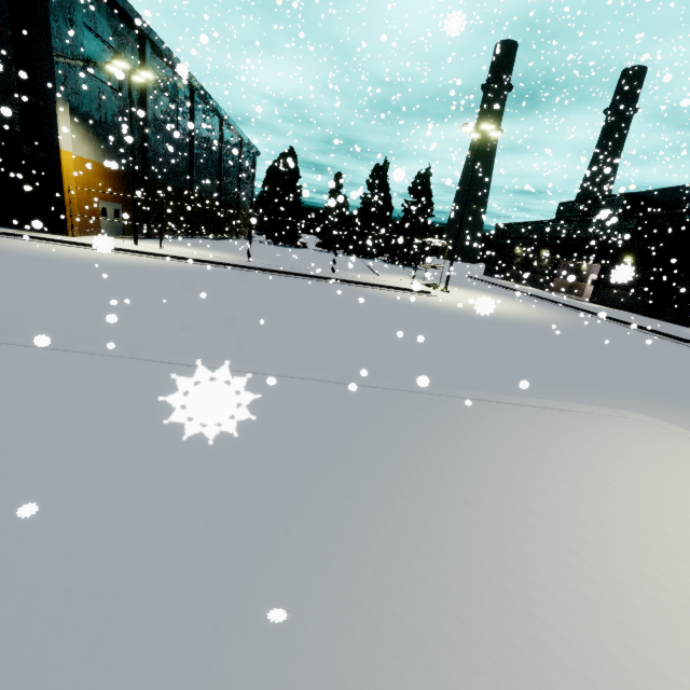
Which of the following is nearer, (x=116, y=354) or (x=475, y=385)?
(x=116, y=354)

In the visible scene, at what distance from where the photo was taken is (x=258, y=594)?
7.66 ft

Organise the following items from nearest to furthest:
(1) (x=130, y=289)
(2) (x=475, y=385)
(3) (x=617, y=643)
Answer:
(3) (x=617, y=643) < (2) (x=475, y=385) < (1) (x=130, y=289)

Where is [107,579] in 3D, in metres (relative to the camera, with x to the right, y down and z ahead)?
(-1.57, 1.55, 2.28)

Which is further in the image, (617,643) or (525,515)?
(525,515)

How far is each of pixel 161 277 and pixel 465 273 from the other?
52.1 metres

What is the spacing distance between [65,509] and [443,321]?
12980mm

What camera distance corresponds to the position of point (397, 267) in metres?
41.4

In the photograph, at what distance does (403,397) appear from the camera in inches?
226

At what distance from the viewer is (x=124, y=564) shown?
2.40m

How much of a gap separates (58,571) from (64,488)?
0.88m

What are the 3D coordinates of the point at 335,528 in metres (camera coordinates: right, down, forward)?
(-0.08, 1.57, 2.94)

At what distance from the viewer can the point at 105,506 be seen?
112 inches

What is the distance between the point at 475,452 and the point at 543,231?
45.1 metres

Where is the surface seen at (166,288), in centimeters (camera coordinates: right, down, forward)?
(-649, -206, 1254)

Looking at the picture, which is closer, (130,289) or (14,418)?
(14,418)

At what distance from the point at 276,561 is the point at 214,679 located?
0.76 m

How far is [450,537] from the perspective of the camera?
3027 millimetres

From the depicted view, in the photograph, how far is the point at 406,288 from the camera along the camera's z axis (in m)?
21.1

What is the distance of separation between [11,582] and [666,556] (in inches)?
205

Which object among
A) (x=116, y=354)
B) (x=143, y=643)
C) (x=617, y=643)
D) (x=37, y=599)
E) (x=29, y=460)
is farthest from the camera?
(x=116, y=354)

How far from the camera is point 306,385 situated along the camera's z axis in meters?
5.62

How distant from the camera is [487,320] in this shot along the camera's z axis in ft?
51.4
